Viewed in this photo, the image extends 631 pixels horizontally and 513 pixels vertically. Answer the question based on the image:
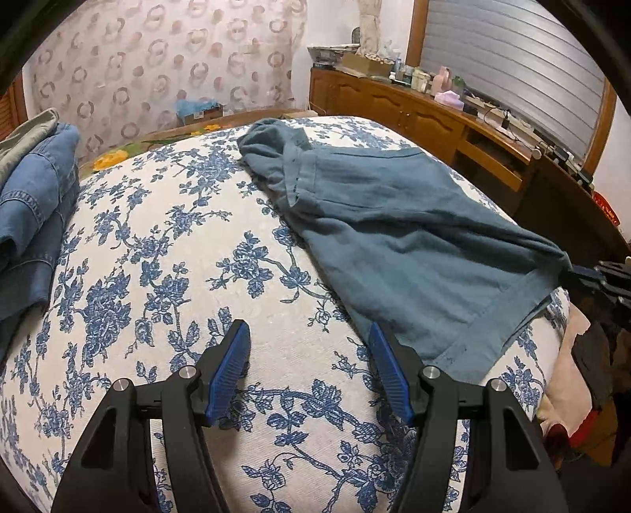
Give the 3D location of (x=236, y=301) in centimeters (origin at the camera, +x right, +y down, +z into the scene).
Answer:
(-4.3, 2.1, 13.8)

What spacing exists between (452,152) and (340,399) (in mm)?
1347

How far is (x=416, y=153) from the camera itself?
0.926 feet

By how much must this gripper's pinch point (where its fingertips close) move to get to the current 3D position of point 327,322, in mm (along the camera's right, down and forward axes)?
(11, -3, 4)

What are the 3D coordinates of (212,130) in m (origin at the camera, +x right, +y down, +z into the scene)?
(-0.462, -0.646, 0.979)

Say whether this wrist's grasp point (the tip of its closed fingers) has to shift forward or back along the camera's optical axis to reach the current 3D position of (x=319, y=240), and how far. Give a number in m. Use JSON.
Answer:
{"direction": "forward", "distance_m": 0.031}

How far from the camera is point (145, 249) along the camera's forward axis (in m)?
0.157

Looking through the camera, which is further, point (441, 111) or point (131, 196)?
point (441, 111)

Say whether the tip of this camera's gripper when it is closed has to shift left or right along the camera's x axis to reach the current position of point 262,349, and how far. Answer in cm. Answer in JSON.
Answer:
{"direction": "left", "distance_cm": 2.4}

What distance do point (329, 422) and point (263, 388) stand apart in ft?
0.119

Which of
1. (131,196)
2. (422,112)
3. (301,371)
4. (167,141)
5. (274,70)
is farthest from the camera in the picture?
(274,70)

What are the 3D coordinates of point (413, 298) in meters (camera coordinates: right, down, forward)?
(0.064, 0.020, 0.137)

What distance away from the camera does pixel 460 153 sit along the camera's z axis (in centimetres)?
101.2

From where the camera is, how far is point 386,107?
1261 mm

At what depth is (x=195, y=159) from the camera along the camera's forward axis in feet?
0.815

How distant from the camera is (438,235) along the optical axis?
16.7 cm

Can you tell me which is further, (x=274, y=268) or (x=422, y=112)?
(x=422, y=112)

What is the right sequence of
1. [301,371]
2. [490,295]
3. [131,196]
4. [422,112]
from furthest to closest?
[422,112]
[131,196]
[490,295]
[301,371]

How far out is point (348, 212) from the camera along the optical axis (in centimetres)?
16.8

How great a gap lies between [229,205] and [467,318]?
0.200 m

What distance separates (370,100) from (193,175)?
5.229 feet

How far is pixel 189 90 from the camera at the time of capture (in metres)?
1.316

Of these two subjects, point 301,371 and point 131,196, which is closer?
point 301,371

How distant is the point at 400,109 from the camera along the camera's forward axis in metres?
1.180

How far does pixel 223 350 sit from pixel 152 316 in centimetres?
7.2

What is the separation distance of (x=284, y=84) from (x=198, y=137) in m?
1.881

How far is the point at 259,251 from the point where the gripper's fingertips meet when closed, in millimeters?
65
